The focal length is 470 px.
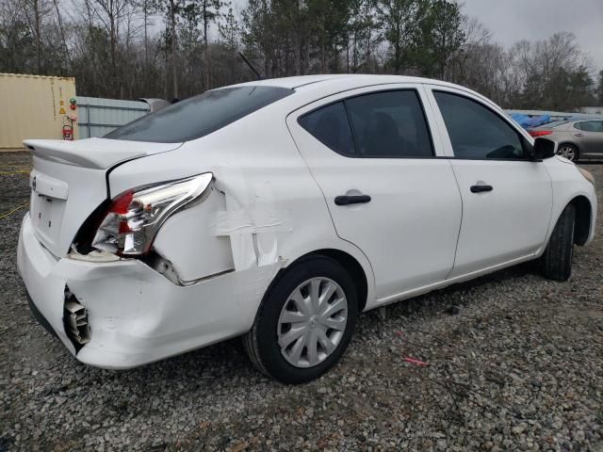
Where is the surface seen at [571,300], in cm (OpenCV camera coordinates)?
(204, 57, 353)

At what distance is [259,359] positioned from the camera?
217 cm

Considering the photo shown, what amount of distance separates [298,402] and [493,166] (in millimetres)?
2039

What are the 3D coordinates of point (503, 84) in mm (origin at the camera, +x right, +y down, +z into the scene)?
(20723, -14540, 47781)

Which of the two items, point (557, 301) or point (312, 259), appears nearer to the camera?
point (312, 259)

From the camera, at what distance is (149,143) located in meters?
2.14

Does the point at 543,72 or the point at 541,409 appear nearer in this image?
the point at 541,409

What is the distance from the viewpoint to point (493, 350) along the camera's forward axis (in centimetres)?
273

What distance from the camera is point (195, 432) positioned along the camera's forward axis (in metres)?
2.02

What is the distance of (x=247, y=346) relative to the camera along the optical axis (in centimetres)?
220

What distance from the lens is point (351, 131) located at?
2.49 meters

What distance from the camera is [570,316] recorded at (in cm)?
323

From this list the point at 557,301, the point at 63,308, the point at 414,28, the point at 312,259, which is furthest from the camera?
the point at 414,28

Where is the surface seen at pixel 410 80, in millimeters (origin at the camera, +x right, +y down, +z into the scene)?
(672, -899, 2879)

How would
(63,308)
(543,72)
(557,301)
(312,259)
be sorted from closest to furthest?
1. (63,308)
2. (312,259)
3. (557,301)
4. (543,72)

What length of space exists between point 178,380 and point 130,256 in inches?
36.2

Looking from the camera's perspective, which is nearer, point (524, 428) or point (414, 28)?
point (524, 428)

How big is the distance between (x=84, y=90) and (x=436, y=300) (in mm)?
28719

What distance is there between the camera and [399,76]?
2.88m

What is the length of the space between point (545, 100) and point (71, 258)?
170ft

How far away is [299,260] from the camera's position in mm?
2174

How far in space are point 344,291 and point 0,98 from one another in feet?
61.2

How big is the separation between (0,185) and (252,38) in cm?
2705
